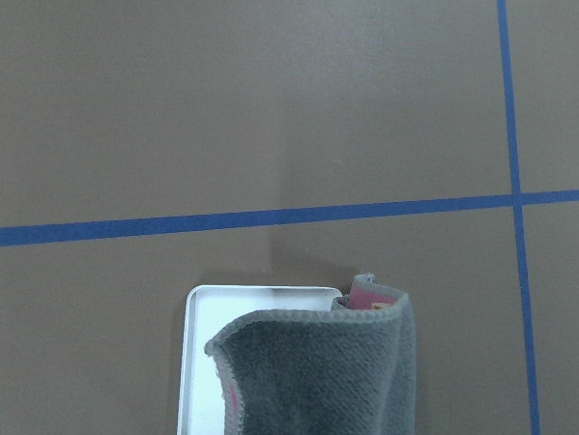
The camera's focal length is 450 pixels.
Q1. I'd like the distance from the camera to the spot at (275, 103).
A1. 0.301 meters

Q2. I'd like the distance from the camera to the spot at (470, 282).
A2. 0.358 meters

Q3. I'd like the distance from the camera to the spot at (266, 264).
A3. 0.294 meters

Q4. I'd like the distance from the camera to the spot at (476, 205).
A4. 0.364 meters

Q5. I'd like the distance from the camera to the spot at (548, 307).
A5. 0.391 meters

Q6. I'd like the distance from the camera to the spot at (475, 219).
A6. 0.363 meters

